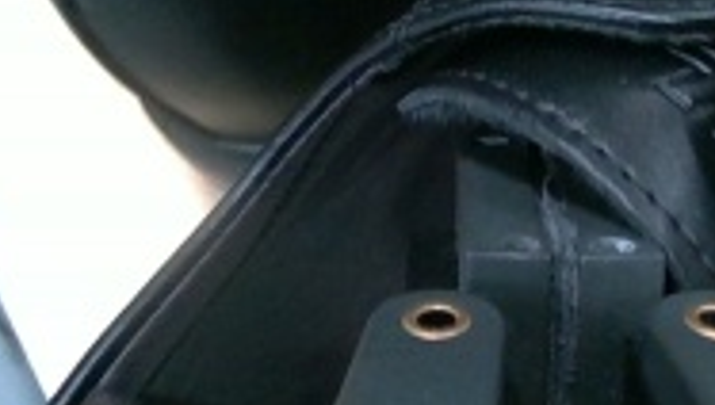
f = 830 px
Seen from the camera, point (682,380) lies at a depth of 2.4 in.
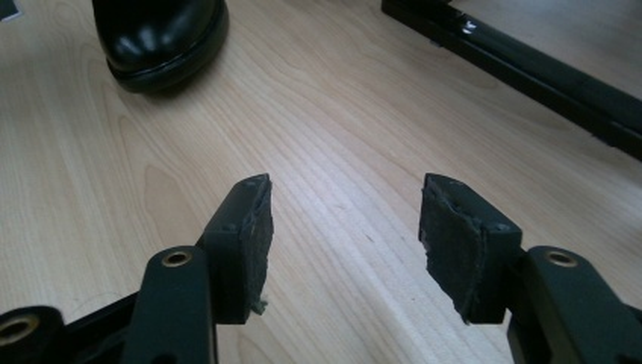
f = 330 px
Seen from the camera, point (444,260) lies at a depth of 3.3 in.
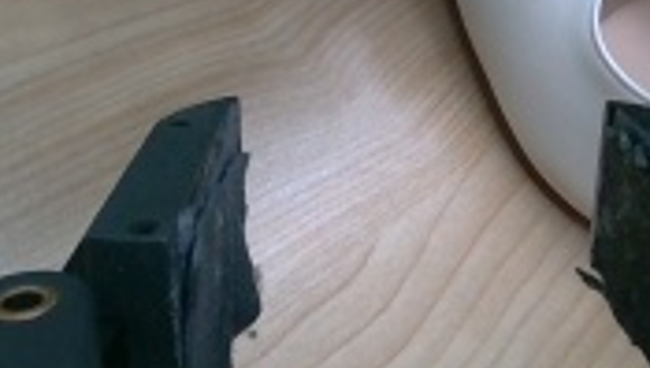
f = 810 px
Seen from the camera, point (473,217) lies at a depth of 7.9 in.
